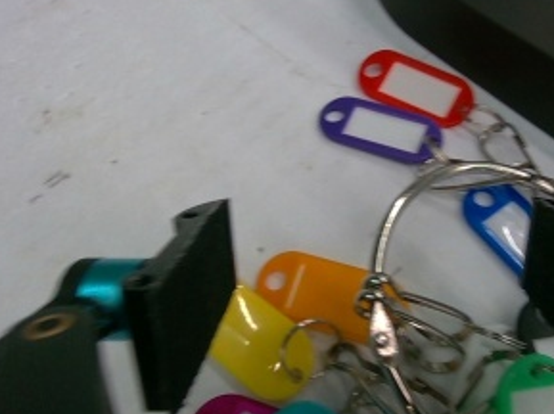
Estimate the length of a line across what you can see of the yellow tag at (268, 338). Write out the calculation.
Actual size ≈ 2.1 cm
Endpoints: (238, 379), (285, 316)
Apparent size = √((285 − 238)² + (379 − 316)²) = 79 px
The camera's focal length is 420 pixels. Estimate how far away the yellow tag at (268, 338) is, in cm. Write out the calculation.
Depth = focal length × actual size / apparent size = 420 × 2.1 / 79 = 11.2 cm
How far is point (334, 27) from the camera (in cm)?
18.6
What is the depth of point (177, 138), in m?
0.161
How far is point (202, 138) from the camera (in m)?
0.160
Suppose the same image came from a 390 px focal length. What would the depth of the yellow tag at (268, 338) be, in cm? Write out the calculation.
Depth = focal length × actual size / apparent size = 390 × 2.1 / 79 = 10.4 cm
